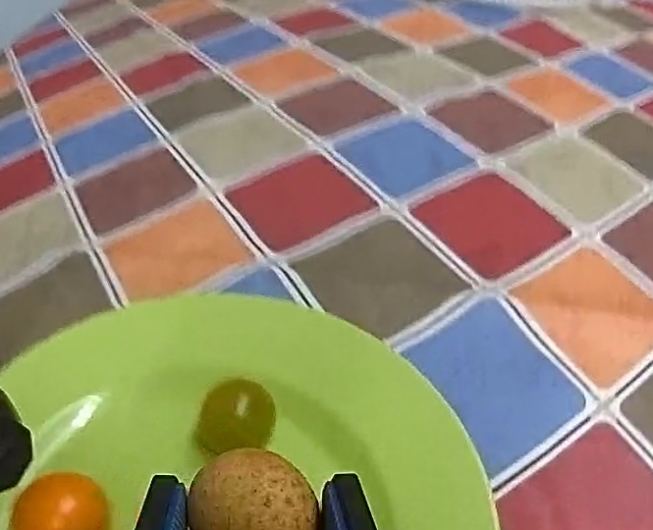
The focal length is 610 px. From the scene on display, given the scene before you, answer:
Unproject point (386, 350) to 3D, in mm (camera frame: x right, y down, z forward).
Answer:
(23, 32, 226)

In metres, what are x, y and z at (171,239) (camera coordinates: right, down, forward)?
(-0.081, -0.014, 0.313)

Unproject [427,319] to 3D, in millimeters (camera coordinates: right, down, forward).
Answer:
(44, 23, 263)

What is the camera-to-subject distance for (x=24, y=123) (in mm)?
444

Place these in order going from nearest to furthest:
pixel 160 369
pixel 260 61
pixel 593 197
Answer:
1. pixel 160 369
2. pixel 593 197
3. pixel 260 61

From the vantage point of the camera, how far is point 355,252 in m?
0.296

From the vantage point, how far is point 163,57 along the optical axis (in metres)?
0.504

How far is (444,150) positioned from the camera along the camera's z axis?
359mm

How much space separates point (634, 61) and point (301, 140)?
31.6 centimetres

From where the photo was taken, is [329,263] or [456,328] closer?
[456,328]

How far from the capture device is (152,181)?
1.173 ft

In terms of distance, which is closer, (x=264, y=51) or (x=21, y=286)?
(x=21, y=286)

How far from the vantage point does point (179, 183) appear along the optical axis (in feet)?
1.153

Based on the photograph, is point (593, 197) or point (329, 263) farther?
point (593, 197)

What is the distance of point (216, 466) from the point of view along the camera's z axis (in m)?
0.113

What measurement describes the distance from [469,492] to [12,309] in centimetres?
23.9

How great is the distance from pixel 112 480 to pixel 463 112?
313mm

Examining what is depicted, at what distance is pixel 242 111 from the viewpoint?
1.350 ft

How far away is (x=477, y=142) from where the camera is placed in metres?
0.365

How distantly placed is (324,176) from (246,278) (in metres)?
0.089

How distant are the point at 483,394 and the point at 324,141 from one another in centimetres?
20.0

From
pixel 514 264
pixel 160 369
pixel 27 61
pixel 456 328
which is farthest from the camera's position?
pixel 27 61

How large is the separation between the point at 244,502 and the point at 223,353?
13.2 centimetres
